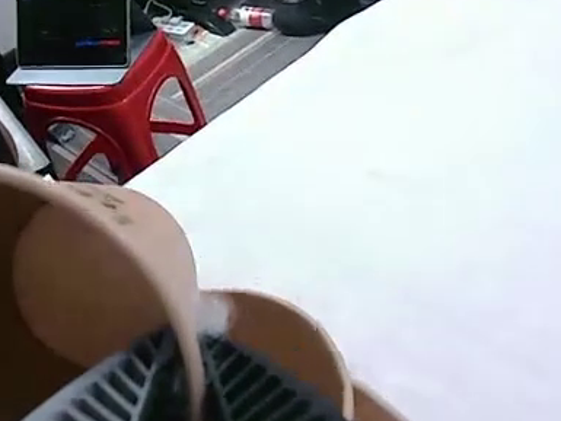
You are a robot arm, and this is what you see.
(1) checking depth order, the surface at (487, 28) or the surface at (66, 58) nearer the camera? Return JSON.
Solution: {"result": "surface at (487, 28)"}
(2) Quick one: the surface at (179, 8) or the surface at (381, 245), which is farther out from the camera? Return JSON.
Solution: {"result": "surface at (179, 8)"}
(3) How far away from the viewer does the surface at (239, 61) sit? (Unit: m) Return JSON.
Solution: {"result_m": 2.21}
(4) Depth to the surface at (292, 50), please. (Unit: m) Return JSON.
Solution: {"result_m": 2.20}
